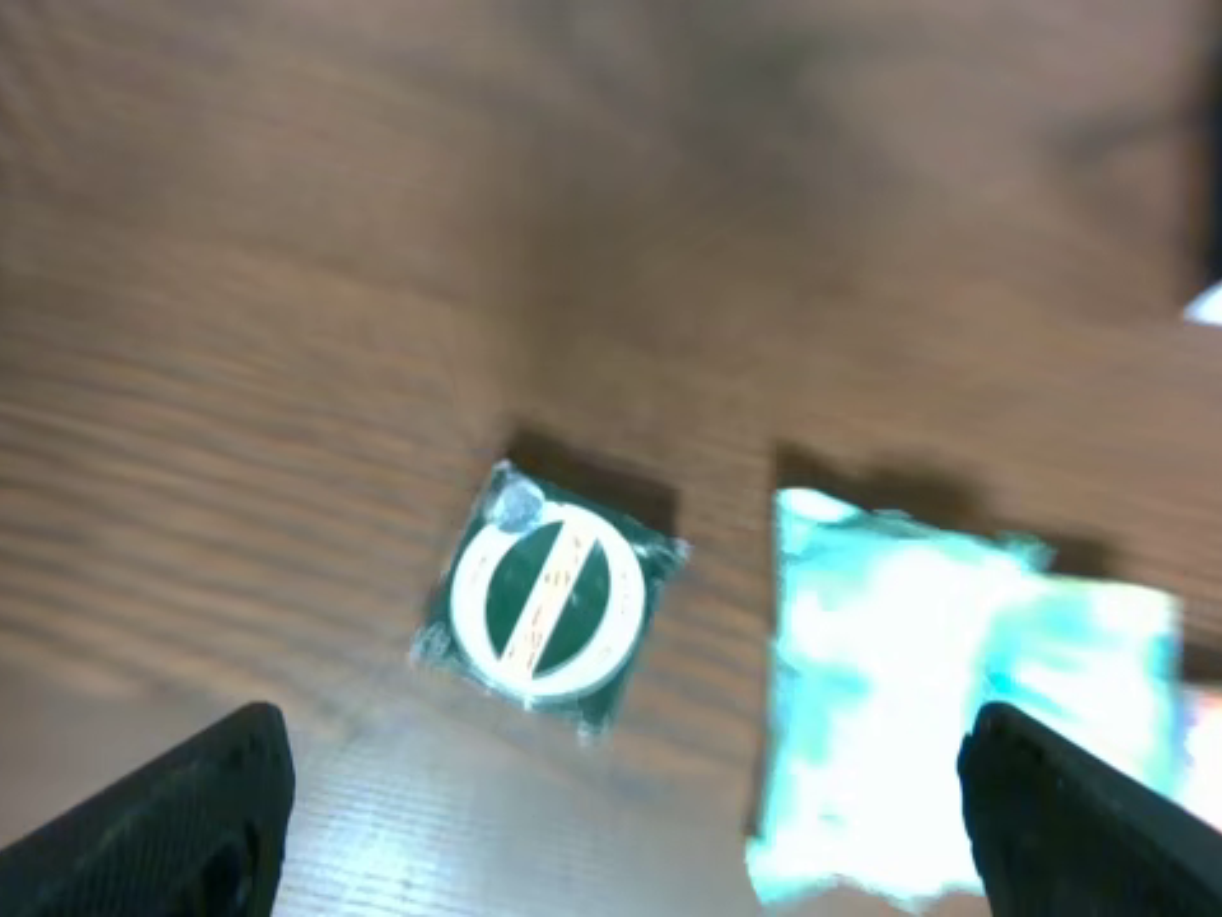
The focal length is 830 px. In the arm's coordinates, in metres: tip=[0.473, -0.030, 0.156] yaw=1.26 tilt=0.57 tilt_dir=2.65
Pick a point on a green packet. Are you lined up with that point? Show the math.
Green packet: at (558, 569)
Where the gripper would land: (560, 626)
Error right in the image ~ 0.000 m
Error up in the image ~ 0.017 m
Image right, in the arm's axes = (cos(yaw), sin(yaw)) = (cos(1.26), sin(1.26)) = (0.306, 0.952)
Image up, in the arm's axes = (-sin(yaw), cos(yaw)) = (-0.952, 0.306)
Move = error right * image right + error up * image up = 0.000 * (0.306, 0.952) + 0.017 * (-0.952, 0.306) = (-0.016, 0.005) m
Goal = tip + move = (0.473, -0.030) + (-0.016, 0.005) = (0.457, -0.025) m
Distance to move = sqrt((-0.016)**2 + 0.005**2) = 0.017 m
Lined up (within 0.02 m)? 0.017 < 0.02, so yes
